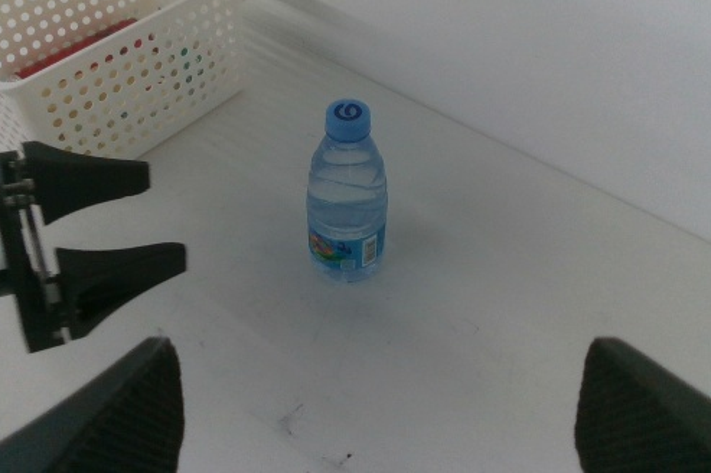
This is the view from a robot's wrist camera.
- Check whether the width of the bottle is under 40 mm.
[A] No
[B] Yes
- [A] No
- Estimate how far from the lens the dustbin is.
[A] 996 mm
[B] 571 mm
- [B] 571 mm
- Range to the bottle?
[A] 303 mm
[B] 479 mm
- [B] 479 mm
